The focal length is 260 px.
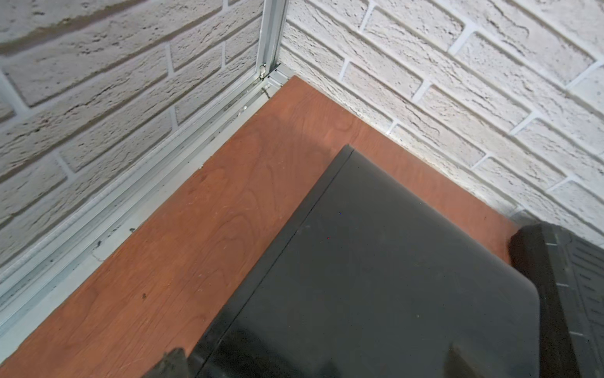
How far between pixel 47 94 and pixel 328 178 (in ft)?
0.813

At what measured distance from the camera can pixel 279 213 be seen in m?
0.379

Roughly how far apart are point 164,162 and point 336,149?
277mm

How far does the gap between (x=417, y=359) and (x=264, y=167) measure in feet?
1.044

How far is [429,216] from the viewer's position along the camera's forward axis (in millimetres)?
212

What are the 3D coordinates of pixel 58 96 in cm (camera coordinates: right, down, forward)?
(-21.4, -7.6, 25.1)

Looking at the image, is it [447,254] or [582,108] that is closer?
[447,254]

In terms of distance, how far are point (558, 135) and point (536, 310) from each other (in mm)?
370

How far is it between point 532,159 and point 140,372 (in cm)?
64.8

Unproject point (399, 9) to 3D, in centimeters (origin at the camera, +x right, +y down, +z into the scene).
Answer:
(15.6, -26.4, 42.2)

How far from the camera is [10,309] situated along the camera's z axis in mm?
277

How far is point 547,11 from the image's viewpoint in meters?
0.340

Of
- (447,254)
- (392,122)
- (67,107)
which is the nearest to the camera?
(447,254)

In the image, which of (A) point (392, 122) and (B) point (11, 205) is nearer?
(B) point (11, 205)

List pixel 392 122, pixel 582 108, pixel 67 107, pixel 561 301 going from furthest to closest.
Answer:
pixel 392 122 → pixel 582 108 → pixel 561 301 → pixel 67 107

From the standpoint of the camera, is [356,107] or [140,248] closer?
[140,248]

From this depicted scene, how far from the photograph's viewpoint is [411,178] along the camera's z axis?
1.611 feet

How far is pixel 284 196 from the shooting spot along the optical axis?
1.299 feet

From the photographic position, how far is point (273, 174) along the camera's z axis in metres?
0.410

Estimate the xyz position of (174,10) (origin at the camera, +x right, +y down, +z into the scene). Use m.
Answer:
(-0.141, -0.185, 0.314)

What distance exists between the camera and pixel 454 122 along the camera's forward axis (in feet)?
1.578

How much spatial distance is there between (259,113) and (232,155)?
102 millimetres

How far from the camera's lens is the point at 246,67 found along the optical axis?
528 millimetres
